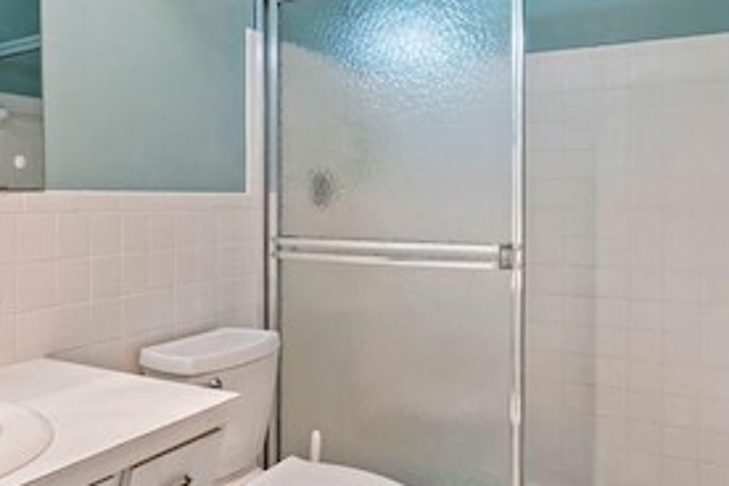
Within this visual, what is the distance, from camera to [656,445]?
2815 millimetres

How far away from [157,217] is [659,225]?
178 cm

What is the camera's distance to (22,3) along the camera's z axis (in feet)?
5.06

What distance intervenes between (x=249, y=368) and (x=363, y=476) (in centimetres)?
41

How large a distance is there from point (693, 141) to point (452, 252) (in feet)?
3.50

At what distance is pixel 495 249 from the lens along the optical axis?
84.4 inches

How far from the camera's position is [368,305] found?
93.0 inches

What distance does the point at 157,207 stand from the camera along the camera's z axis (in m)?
1.96

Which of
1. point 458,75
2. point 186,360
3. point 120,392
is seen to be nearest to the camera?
point 120,392

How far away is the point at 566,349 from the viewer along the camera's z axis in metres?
2.90

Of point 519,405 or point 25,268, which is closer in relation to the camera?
point 25,268

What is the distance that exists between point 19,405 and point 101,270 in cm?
58

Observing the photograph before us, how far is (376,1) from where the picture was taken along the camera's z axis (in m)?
2.28

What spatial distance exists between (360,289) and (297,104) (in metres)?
0.65

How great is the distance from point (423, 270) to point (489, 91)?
562 mm

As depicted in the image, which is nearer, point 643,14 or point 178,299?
point 178,299

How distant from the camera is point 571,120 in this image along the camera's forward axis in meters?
2.84

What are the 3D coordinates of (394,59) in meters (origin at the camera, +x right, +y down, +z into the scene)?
(0.08, -0.57, 2.26)

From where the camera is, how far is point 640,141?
9.04 ft

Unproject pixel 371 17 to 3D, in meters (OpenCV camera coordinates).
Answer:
(0.01, -0.71, 2.29)

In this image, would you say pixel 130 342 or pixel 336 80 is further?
pixel 336 80

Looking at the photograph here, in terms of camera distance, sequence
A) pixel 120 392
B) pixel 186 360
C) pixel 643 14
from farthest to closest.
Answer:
pixel 643 14, pixel 186 360, pixel 120 392

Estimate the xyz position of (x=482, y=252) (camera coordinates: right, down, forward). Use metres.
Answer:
(0.32, 0.02, 2.16)
